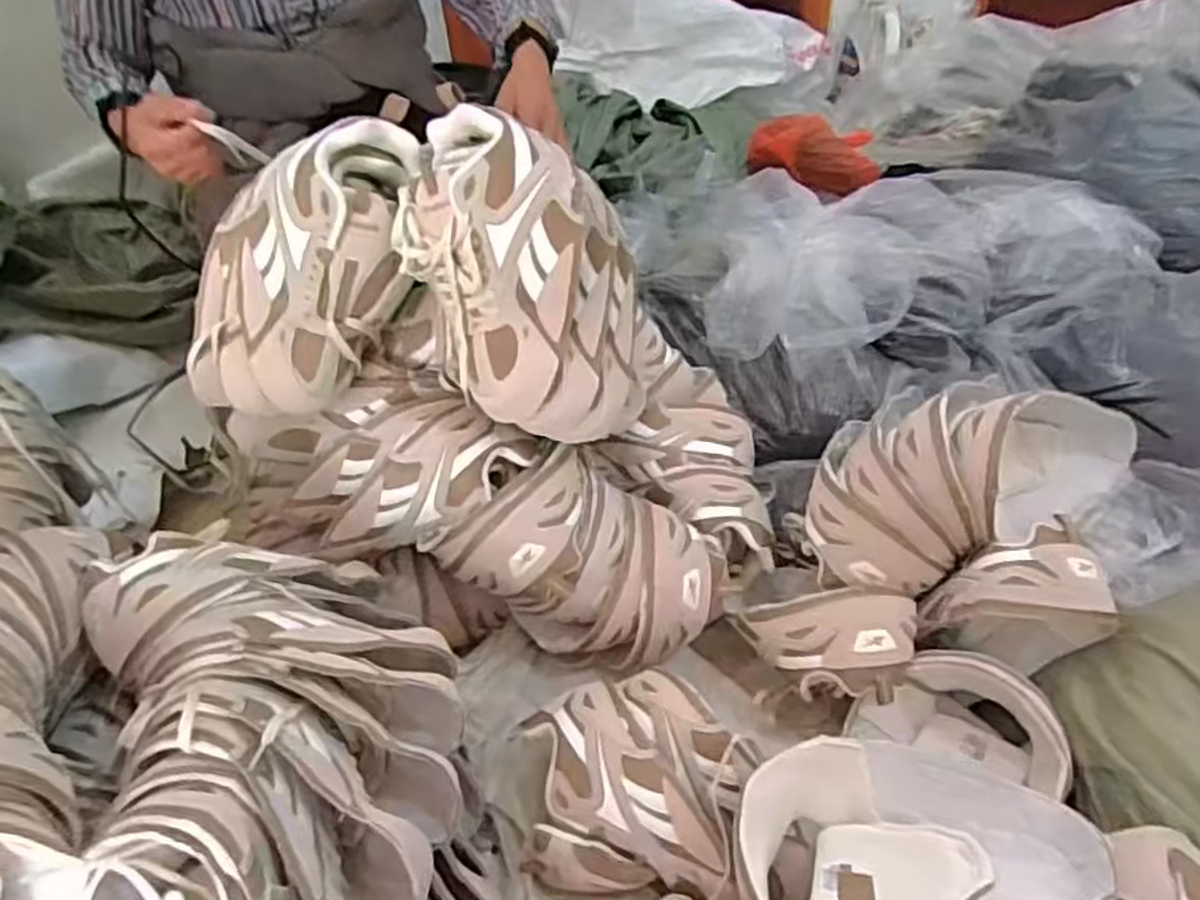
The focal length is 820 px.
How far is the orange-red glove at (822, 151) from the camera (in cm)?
128.7
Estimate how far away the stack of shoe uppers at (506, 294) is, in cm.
71.0
